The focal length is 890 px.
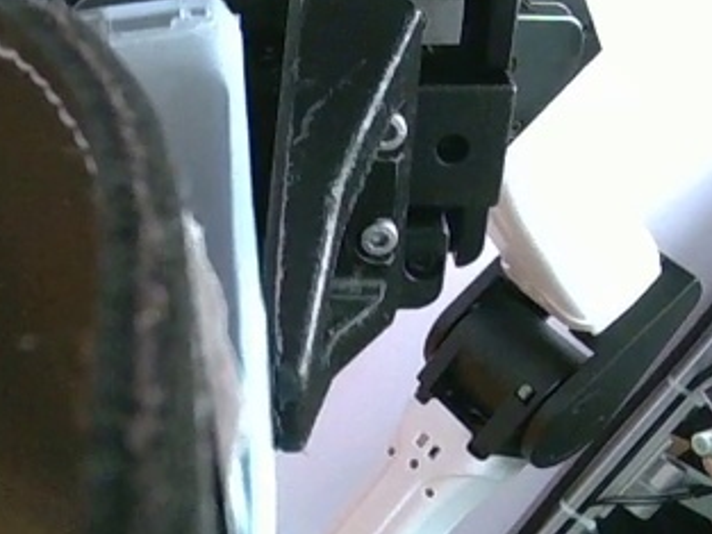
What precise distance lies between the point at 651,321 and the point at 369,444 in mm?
459

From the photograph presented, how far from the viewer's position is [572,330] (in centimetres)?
47.2

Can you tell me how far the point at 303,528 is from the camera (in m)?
0.899

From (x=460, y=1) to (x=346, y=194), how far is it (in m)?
0.063

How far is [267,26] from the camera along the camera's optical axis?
0.519 ft

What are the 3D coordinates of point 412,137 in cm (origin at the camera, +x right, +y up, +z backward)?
(1.0, 2.4, -17.3)

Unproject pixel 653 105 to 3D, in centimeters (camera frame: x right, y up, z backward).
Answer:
(24.2, 13.1, -79.0)

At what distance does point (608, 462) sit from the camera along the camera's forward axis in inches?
34.15

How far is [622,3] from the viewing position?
0.766 metres

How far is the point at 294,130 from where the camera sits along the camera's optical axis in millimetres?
135

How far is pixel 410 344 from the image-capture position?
2.772ft

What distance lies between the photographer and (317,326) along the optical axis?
0.396 feet

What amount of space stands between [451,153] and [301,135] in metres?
0.058

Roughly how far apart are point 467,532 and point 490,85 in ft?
2.607

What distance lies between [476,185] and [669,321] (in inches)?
12.35

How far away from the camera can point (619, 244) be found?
431 mm

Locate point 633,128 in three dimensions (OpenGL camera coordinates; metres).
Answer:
(0.228, 0.114, -0.794)

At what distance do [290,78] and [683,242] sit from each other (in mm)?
744
